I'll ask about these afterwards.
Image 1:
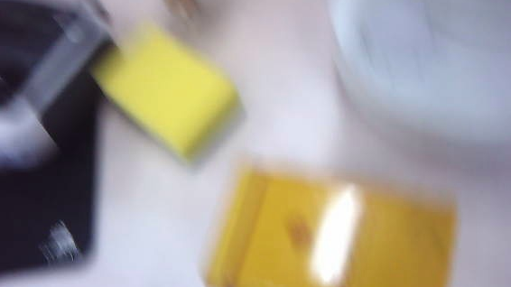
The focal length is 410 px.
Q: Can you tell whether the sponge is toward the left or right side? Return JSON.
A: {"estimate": "left"}
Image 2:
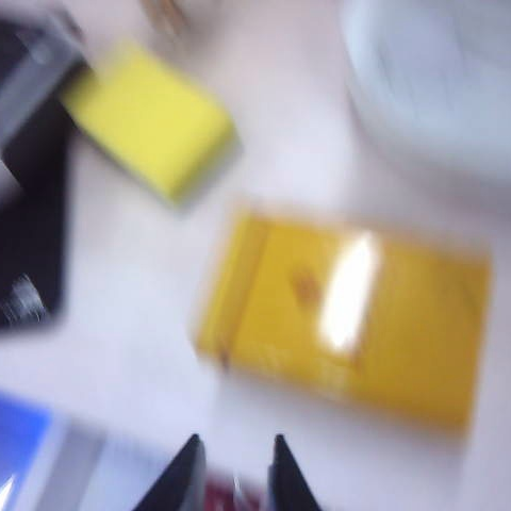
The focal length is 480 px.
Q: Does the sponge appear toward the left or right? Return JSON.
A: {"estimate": "left"}
